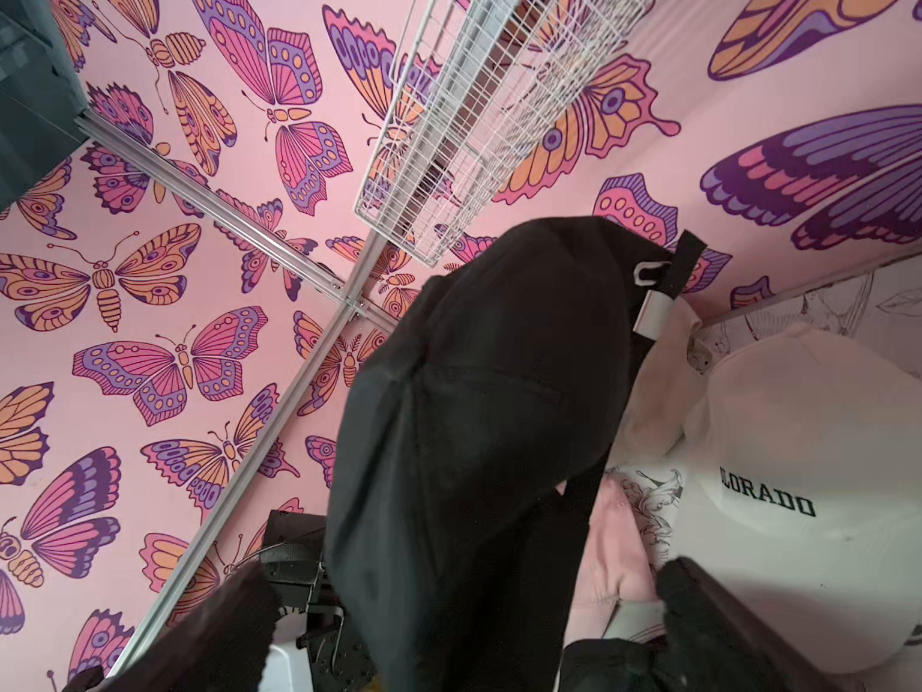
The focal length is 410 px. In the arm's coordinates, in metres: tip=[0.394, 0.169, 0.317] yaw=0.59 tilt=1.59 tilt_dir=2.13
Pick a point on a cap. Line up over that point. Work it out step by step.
Cap: at (829, 452)
Going straight down, the gripper lands: below the picture
Error right in the picture: about 0.077 m
Error up in the picture: about 0.144 m
Picture right, in the arm's axes = (cos(yaw), sin(yaw)) = (cos(0.59), sin(0.59)) = (0.831, 0.556)
Picture up, in the arm's axes = (-sin(yaw), cos(yaw)) = (-0.556, 0.831)
Move = error right * picture right + error up * picture up = 0.077 * (0.831, 0.556) + 0.144 * (-0.556, 0.831) = (-0.016, 0.162) m
Goal = tip + move = (0.394, 0.169) + (-0.016, 0.162) = (0.378, 0.331) m
Distance to move = sqrt((-0.016)^2 + 0.162^2) = 0.163 m
Lined up to begin with (within 0.02 m)? 0.163 >= 0.02, so no
